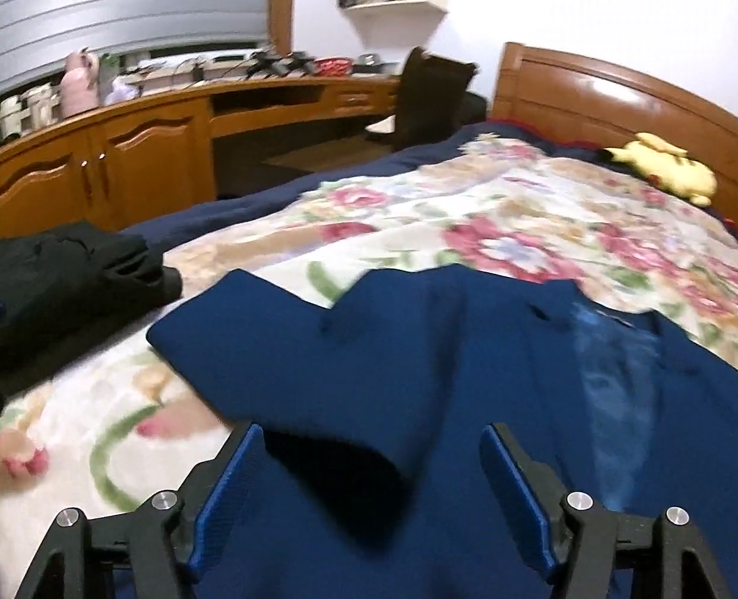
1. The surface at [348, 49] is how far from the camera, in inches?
69.7 inches
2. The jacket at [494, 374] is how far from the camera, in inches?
11.2 inches
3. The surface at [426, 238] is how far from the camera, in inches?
19.8 inches
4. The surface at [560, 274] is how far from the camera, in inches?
18.3 inches
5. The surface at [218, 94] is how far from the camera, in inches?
38.9 inches
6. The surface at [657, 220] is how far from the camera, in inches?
32.5 inches
